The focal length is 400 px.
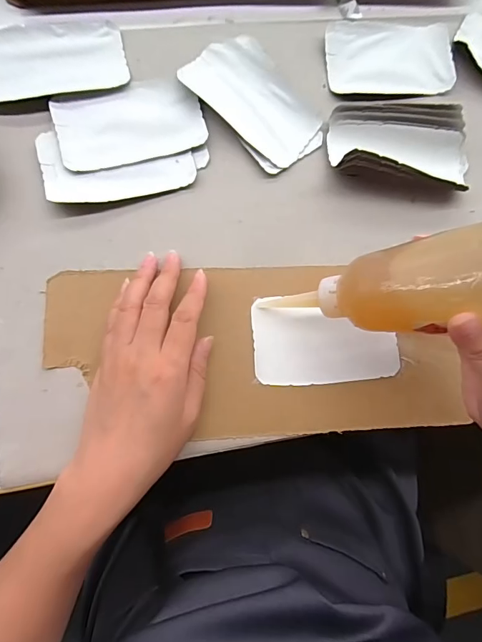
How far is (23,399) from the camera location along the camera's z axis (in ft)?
0.961

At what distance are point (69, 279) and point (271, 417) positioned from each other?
0.624 ft

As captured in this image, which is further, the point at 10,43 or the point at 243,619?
the point at 10,43

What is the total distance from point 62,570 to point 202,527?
0.451 ft

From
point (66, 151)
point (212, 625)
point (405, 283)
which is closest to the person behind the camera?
point (405, 283)

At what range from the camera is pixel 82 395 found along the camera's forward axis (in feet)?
0.983

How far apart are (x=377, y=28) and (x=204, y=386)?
1.168 ft

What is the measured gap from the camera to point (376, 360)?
0.327 m

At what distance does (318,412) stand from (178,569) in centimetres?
17.5

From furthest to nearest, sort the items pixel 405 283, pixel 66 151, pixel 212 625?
1. pixel 66 151
2. pixel 212 625
3. pixel 405 283

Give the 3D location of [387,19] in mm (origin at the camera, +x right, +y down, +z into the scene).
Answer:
(137, -281, 373)

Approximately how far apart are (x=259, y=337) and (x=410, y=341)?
0.127 meters

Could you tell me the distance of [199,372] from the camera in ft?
0.972

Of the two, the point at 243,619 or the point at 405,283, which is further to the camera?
the point at 243,619

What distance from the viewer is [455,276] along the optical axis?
0.219 m

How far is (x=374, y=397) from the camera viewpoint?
32.6 cm

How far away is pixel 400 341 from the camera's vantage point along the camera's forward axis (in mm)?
333

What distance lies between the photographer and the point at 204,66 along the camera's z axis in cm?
33.8

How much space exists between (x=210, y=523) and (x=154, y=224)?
0.883ft

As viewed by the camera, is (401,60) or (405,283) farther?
(401,60)

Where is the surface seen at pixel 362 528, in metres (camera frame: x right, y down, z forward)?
(0.123, 0.211, 0.406)

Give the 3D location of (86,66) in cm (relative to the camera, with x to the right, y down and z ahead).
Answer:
(-12.9, -21.2, 33.2)

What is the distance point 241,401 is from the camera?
0.311m
